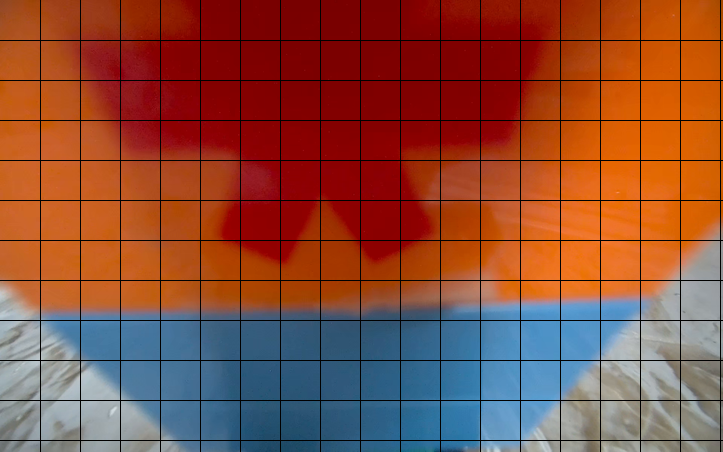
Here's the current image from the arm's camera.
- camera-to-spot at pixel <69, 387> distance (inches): 4.3
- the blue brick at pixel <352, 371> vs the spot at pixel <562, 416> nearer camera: blue brick at pixel <352, 371>
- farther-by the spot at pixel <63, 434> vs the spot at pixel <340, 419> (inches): 1.1
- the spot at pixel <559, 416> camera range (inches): 4.1
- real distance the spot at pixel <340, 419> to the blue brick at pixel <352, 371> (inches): 0.6
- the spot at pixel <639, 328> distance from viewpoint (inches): 5.4
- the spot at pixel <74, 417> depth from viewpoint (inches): 4.0
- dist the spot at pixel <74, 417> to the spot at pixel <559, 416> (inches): 7.8
